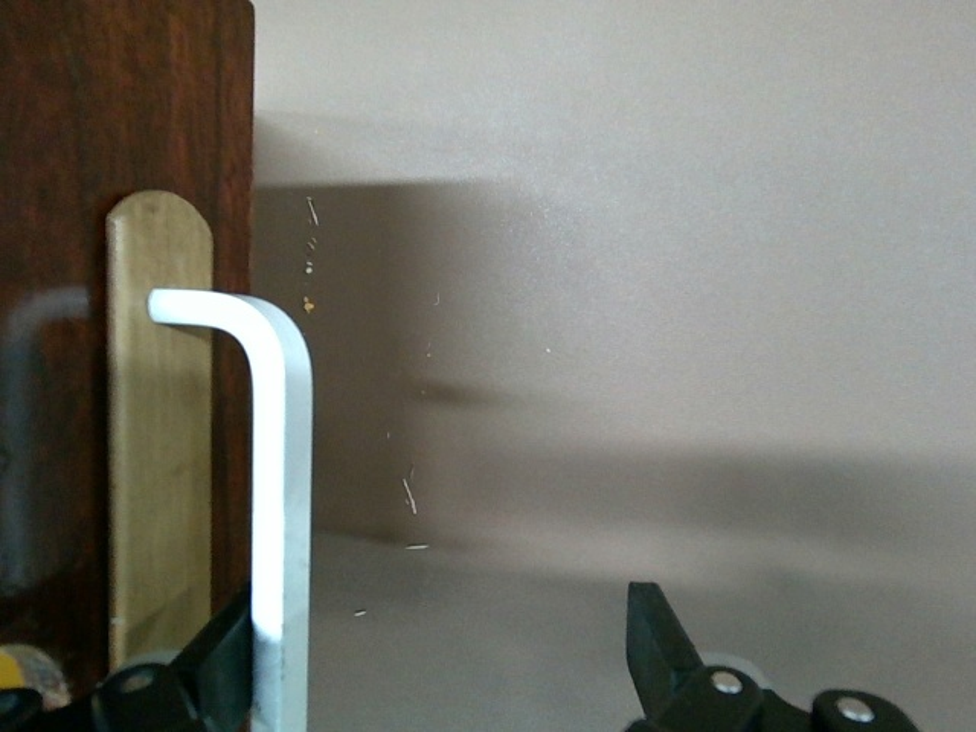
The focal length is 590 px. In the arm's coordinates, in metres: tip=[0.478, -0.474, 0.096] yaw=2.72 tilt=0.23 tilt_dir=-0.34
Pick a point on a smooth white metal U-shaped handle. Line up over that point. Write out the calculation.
Smooth white metal U-shaped handle: at (272, 342)
Spot straight below the gripper: (523, 484)
Error right in the image ≈ -0.027 m
Error up in the image ≈ 0.073 m
Image right, in the arm's axes = (cos(yaw), sin(yaw)) = (cos(2.72), sin(2.72)) = (-0.912, 0.409)
Image up, in the arm's axes = (-sin(yaw), cos(yaw)) = (-0.409, -0.912)
Move = error right × image right + error up × image up = -0.027 × (-0.912, 0.409) + 0.073 × (-0.409, -0.912) = (-0.005, -0.078) m
Goal = tip + move = (0.478, -0.474) + (-0.005, -0.078) = (0.473, -0.552) m
Length of the move = √((-0.005)² + (-0.078)²) = 0.078 m
Lined up already (within 0.02 m)? 0.078 ≥ 0.02, so no
